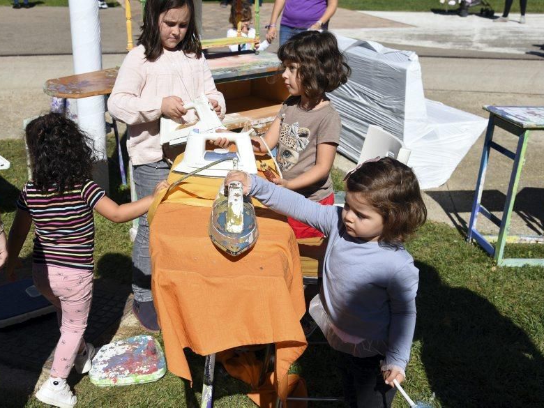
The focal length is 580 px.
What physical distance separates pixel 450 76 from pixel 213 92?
7466mm

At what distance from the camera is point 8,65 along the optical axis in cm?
898

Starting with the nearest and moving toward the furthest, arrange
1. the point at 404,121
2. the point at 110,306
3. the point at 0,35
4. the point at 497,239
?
the point at 110,306
the point at 497,239
the point at 404,121
the point at 0,35

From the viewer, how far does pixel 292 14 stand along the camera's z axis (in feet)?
18.5

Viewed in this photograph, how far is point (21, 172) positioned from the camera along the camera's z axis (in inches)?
205

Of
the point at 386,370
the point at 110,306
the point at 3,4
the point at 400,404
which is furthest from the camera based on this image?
the point at 3,4

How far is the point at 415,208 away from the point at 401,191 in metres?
0.10

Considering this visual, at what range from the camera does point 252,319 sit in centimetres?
184

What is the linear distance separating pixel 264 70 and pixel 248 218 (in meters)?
2.60

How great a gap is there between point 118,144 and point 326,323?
3261 mm

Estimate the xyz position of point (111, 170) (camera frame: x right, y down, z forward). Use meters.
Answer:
(-1.50, -0.31, 5.41)

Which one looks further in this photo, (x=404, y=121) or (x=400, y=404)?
(x=404, y=121)

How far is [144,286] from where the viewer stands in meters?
3.23

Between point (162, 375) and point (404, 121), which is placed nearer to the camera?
point (162, 375)

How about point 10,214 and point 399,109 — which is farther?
point 399,109

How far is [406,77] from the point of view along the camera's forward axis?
514 cm

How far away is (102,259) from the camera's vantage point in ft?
13.1

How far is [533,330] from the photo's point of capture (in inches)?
132

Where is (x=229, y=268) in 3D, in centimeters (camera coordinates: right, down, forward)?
(-14, 21, 184)

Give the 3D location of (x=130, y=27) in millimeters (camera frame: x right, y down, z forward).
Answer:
(-1033, -1285, 4233)

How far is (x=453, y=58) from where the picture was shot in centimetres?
1119

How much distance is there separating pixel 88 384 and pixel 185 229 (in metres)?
1.37

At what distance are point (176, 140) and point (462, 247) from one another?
8.46 feet
